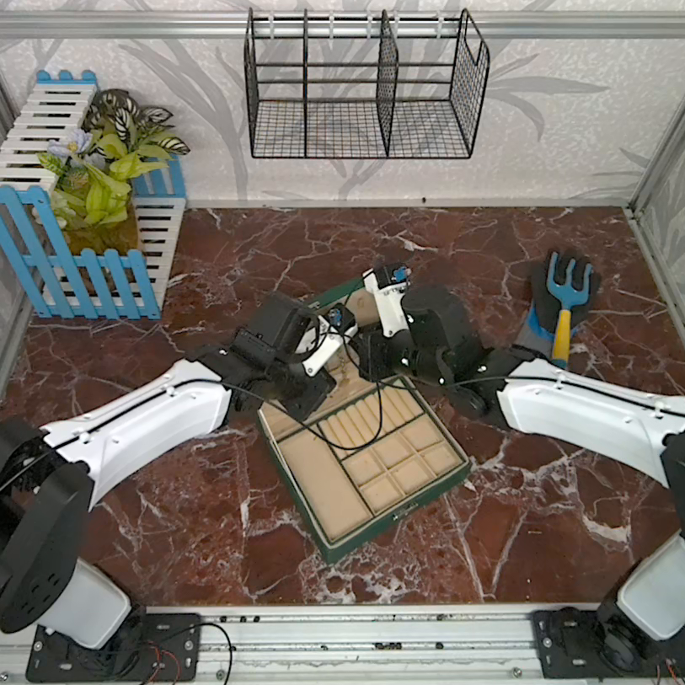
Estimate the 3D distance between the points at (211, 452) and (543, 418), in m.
0.506
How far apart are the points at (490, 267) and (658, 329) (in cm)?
29.4
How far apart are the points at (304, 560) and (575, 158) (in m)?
0.876
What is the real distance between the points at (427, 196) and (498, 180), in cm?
14.3
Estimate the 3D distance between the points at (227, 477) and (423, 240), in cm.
55.8
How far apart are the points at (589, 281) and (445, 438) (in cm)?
42.7
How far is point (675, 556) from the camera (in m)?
0.541
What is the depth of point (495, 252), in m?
1.161
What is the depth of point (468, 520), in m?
0.850
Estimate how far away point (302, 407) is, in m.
0.778
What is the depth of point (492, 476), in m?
0.889
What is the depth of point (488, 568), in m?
0.812
